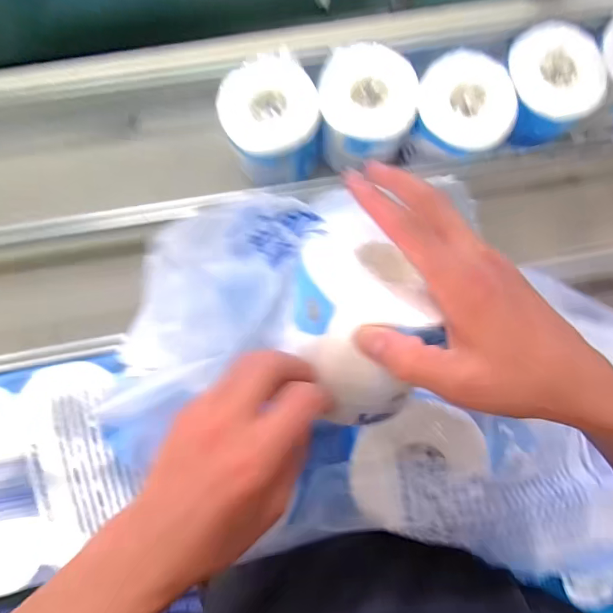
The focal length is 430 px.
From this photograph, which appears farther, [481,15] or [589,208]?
[481,15]

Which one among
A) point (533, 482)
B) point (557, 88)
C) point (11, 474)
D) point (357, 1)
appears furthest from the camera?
point (357, 1)

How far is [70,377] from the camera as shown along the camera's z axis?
0.444 meters

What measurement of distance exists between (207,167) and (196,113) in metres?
0.075

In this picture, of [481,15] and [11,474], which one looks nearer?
[11,474]

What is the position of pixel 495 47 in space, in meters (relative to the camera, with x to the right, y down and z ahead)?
(0.220, -0.301, 0.495)

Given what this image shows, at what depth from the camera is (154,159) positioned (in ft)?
2.028

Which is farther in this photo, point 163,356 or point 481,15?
point 481,15

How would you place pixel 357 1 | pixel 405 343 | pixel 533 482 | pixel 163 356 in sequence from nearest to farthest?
pixel 405 343
pixel 163 356
pixel 533 482
pixel 357 1

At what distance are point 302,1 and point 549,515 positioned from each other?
194.6 centimetres

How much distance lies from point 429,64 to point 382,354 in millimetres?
406

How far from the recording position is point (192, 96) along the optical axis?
1.966 ft

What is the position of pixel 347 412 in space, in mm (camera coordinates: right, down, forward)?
(28, 71, 288)

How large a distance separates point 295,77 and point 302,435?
0.409 m

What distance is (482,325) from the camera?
22.9 centimetres

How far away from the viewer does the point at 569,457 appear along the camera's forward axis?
395 mm

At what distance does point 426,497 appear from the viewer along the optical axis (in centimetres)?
31.6

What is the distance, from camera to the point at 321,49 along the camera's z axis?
481 millimetres

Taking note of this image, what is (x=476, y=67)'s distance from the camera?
48.8 cm

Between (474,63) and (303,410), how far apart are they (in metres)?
0.462

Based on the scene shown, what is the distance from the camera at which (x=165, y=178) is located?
63.1 cm

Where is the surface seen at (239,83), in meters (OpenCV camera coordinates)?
(-0.075, -0.251, 0.480)

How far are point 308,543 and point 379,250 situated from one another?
208mm
